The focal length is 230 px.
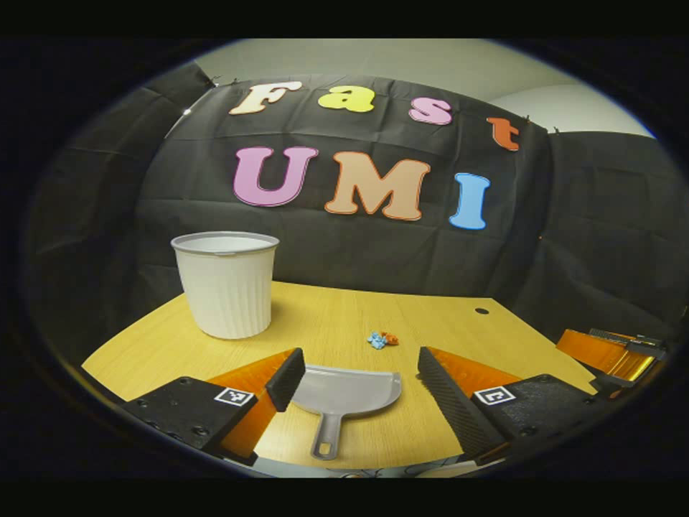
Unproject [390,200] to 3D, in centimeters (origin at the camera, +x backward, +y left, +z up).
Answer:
(-75.0, -15.3, 22.5)

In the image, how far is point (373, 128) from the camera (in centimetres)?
69.7

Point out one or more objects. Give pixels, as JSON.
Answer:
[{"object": "desk", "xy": [334, 316]}, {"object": "white garbage bin", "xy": [226, 283]}, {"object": "grey dustpan", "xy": [343, 393]}]

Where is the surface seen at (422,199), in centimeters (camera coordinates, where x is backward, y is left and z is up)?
(-75.9, -27.5, 24.2)

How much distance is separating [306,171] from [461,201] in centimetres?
58.0

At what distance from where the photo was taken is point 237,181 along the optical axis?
2.377ft

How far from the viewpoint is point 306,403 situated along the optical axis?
0.277 meters

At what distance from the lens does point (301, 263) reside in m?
0.804

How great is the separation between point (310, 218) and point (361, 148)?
331mm

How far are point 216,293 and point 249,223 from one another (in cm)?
45.0

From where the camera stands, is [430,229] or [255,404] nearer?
[255,404]

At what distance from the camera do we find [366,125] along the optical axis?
69.4cm

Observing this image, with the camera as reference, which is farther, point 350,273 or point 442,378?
point 350,273

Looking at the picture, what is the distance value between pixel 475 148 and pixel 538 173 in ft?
1.215

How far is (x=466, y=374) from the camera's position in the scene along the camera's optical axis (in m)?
0.092

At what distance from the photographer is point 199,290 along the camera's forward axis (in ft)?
1.203

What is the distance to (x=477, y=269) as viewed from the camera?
80.6cm

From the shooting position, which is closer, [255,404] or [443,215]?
[255,404]
